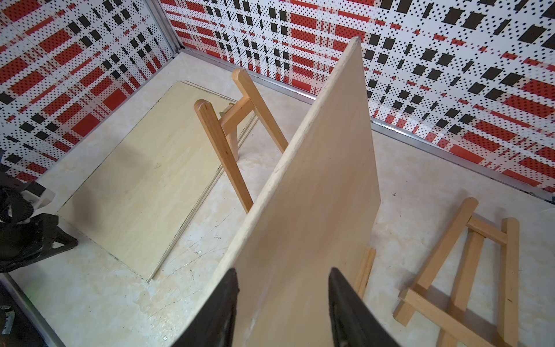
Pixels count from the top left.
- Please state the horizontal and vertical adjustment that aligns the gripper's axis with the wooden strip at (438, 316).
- right 0.252 m, down 0.244 m
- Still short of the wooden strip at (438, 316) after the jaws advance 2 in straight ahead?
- yes
